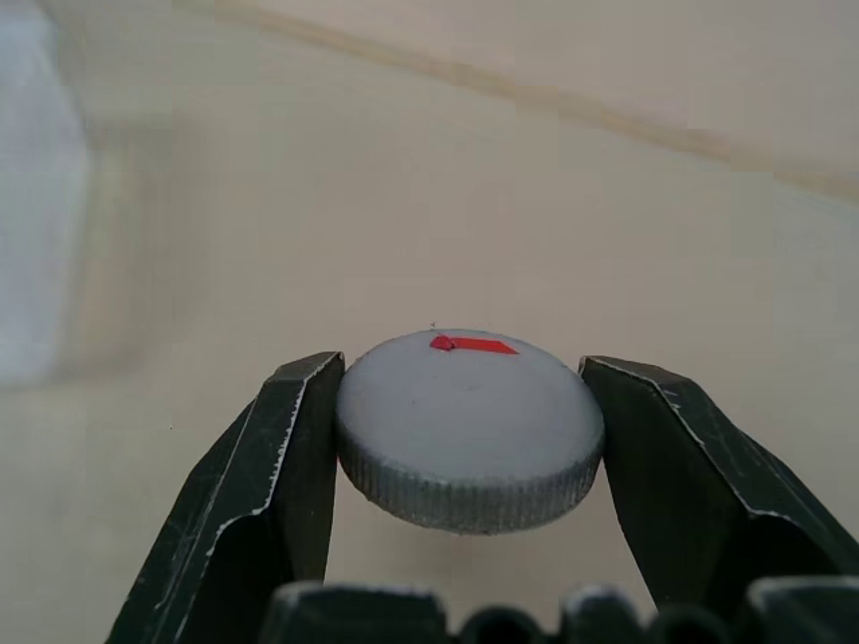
[INFO] gripper opening for the round flat grey lid (inches): 1.7
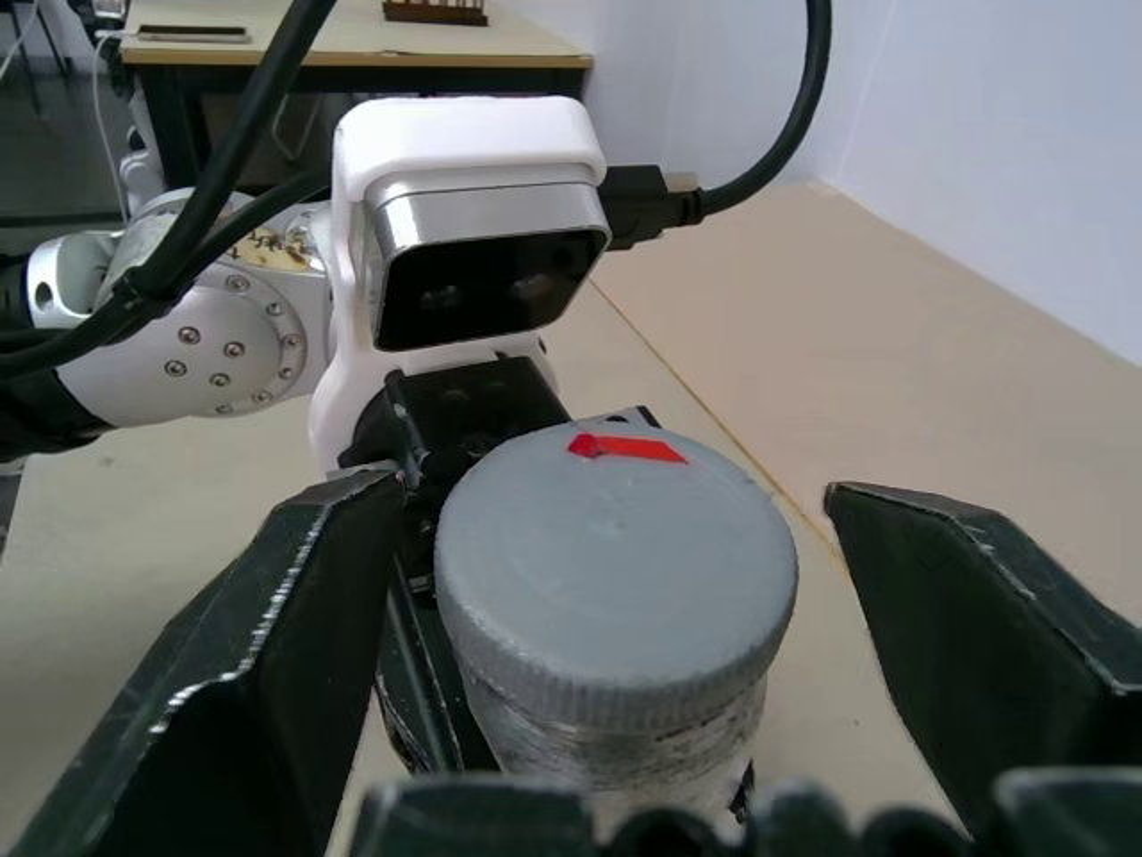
[INFO] gripper opening for the ribbed grey lid (inches): 1.8
